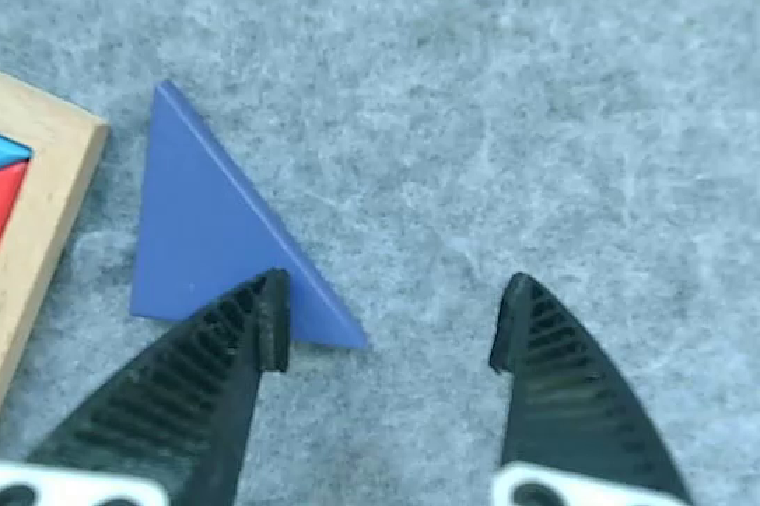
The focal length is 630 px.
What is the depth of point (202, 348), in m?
0.099
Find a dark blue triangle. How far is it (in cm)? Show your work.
Location: (202, 220)
Edges: (134, 315), (271, 210)
Apparent span = sqrt((271 - 134)^2 + (315 - 210)^2) = 173 px
Real span ≈ 3.6 cm
Depth = focal length * real span / apparent span = 630 * 3.6 / 173 = 13.1 cm
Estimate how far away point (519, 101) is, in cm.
12.7
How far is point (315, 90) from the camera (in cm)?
12.7
